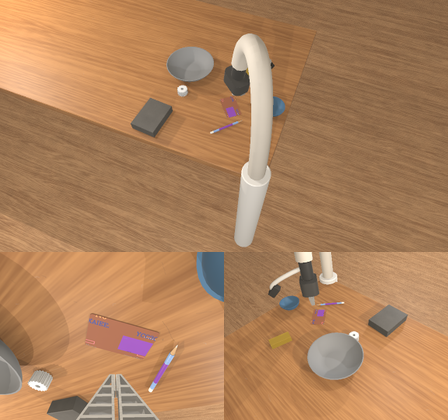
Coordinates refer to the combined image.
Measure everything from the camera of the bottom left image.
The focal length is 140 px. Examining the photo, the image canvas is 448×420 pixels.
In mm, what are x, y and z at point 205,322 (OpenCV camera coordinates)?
(101, -15, 151)

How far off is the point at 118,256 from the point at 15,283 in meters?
0.11

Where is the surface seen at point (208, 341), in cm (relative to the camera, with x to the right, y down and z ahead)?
(11.5, 0.6, 16.7)

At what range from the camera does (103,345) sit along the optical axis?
19.3 cm

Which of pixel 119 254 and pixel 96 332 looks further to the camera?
pixel 96 332

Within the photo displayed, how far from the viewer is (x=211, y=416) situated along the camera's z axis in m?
1.82

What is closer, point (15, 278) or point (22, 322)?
point (15, 278)

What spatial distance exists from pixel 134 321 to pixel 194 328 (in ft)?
0.22

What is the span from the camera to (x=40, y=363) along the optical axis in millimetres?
243

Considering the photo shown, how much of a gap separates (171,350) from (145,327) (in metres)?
0.05

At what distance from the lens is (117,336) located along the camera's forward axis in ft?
0.59

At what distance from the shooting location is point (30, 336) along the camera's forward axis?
0.659 ft

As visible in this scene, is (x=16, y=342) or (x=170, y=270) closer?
(x=170, y=270)

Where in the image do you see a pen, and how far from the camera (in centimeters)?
(163, 369), 20.2 centimeters

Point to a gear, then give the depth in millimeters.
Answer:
(40, 381), 245 millimeters

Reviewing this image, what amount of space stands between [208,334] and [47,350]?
22.0 cm

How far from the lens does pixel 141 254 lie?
116 millimetres

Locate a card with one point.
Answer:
(119, 336)

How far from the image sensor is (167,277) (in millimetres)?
126

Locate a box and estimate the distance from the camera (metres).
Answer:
(67, 408), 0.300 metres

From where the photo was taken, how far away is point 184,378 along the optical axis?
220 mm
